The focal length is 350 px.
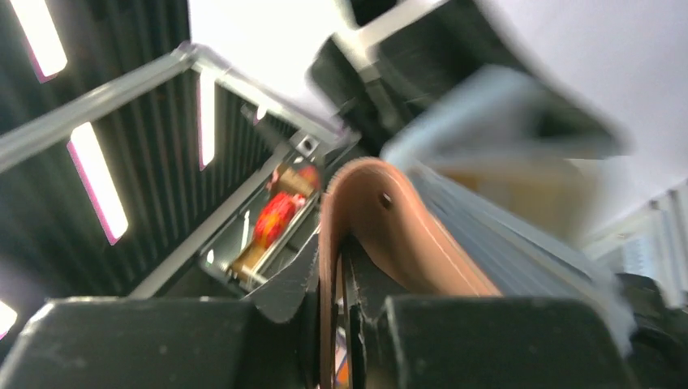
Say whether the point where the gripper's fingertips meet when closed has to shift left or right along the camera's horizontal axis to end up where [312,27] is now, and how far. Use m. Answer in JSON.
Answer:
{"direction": "left", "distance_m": 0.045}

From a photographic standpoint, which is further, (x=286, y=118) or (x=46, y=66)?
(x=46, y=66)

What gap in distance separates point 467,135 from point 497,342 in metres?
0.14

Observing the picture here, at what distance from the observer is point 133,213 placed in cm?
299.0

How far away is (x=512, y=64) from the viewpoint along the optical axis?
17.4 centimetres

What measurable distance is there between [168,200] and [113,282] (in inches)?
37.05

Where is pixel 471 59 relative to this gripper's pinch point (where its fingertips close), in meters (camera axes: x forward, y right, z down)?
(0.034, 0.072, -0.091)

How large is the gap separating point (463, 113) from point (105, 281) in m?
3.85

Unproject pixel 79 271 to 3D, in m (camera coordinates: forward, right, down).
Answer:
(2.818, -2.116, 0.593)

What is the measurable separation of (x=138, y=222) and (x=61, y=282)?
0.71m

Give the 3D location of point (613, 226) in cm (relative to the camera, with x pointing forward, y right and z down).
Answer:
(60.6, 47.8, 4.8)

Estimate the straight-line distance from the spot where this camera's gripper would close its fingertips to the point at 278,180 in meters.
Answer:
4.38

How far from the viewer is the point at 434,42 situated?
193mm

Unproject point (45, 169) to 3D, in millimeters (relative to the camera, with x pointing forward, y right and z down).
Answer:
(2069, -1758, -174)

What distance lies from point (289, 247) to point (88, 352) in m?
4.35

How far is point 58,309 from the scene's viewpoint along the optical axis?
0.110ft

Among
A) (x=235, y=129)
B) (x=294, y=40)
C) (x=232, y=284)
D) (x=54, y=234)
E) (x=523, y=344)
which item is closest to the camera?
(x=523, y=344)

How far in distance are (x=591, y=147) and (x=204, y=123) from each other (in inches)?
127.90

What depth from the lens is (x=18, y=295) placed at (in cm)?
244.0

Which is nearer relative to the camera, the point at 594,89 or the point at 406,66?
the point at 406,66

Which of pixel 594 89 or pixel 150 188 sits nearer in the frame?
pixel 594 89

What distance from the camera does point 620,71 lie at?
464mm

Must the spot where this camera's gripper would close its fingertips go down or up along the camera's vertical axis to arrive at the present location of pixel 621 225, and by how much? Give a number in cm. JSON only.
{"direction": "down", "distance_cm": 2.7}

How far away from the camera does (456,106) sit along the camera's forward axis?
0.552ft

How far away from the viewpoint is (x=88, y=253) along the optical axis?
2791 mm

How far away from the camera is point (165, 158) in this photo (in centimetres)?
294.5

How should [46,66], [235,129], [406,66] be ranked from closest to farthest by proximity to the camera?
[406,66] < [46,66] < [235,129]
